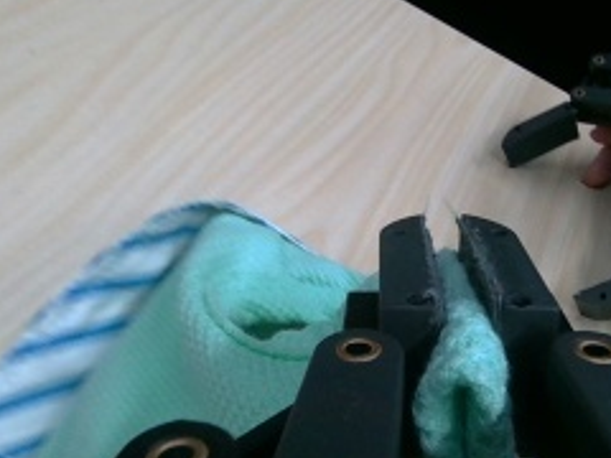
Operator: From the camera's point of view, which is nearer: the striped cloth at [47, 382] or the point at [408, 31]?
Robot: The striped cloth at [47, 382] is nearer the lens.
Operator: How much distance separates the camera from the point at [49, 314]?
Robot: It's about 7.1 inches away.
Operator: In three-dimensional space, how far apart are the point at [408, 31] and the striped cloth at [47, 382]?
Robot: Best guess: 11.2 inches.
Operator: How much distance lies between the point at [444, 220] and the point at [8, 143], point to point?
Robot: Estimated: 7.1 inches.
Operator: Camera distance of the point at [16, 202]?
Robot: Estimated at 8.5 inches.
